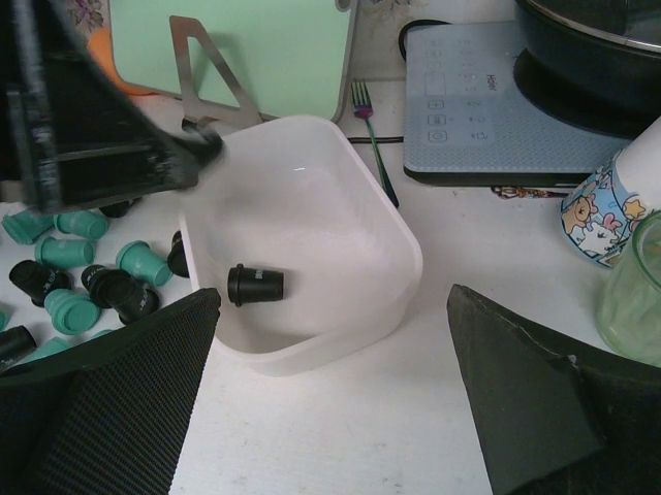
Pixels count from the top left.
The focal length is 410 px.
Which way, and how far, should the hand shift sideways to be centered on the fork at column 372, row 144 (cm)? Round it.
5 centimetres to the right
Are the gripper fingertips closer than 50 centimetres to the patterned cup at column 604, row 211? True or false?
true
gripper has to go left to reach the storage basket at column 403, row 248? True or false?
false
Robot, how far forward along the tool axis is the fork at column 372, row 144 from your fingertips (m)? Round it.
0.31 metres
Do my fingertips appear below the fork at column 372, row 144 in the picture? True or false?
true
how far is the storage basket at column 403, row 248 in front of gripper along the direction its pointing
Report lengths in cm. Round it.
12 centimetres
